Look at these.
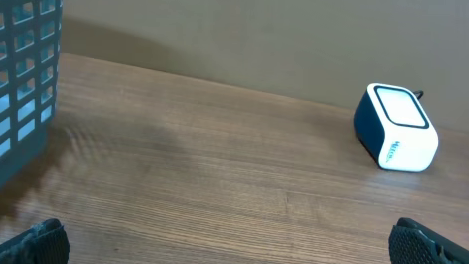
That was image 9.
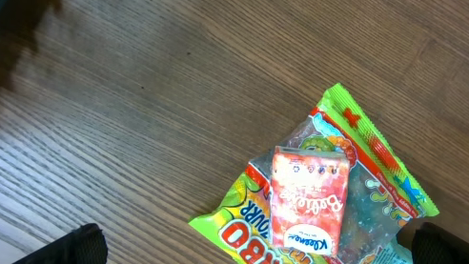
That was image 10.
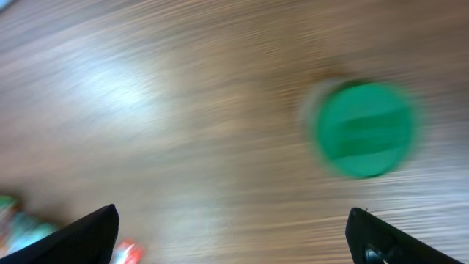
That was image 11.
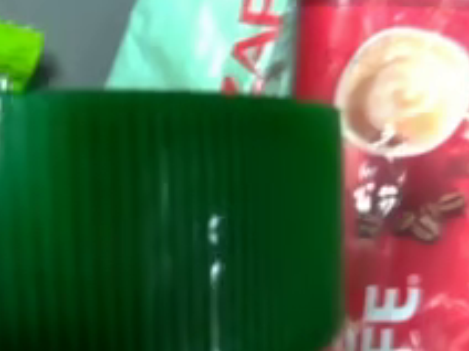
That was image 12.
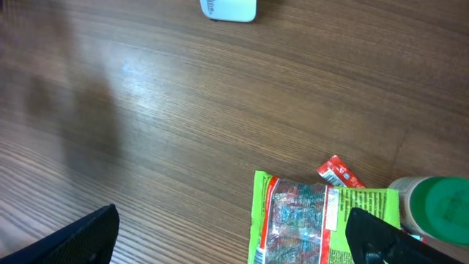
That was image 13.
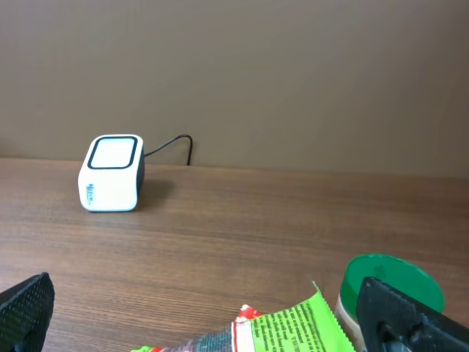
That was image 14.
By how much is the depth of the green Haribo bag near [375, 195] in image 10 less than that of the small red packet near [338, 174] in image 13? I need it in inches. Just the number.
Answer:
4
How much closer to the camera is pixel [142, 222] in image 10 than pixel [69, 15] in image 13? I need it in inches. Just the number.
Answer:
7
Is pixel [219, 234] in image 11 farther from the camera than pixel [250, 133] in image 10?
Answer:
yep
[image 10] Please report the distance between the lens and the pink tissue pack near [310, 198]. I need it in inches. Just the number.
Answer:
8
